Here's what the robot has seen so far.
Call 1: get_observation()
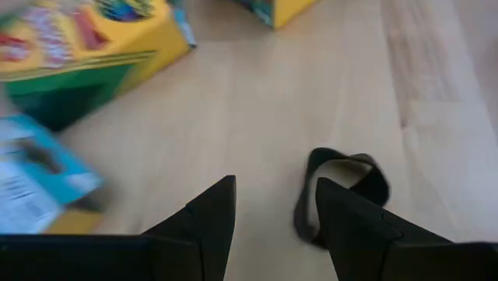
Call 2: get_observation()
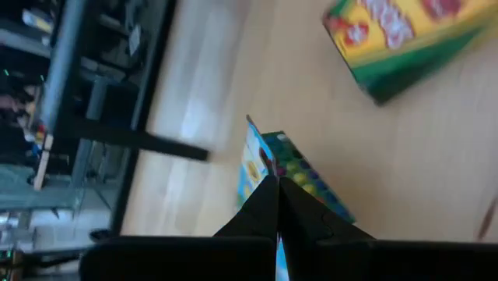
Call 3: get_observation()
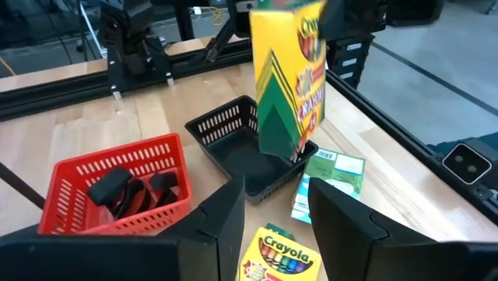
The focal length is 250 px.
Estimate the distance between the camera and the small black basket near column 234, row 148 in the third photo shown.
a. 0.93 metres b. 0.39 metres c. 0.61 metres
b. 0.39 metres
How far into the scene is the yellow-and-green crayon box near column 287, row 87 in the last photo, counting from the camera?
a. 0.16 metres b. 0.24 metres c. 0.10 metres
a. 0.16 metres
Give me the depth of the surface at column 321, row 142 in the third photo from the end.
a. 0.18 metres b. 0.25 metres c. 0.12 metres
c. 0.12 metres
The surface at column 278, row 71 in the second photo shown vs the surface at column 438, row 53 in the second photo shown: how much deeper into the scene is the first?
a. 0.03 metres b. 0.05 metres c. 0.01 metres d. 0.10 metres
d. 0.10 metres
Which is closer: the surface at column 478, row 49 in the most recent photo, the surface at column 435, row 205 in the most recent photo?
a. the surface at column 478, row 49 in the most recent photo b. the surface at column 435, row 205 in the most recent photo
b. the surface at column 435, row 205 in the most recent photo
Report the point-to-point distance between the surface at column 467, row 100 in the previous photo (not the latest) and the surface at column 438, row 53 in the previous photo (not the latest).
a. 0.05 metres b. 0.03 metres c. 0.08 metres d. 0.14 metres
b. 0.03 metres
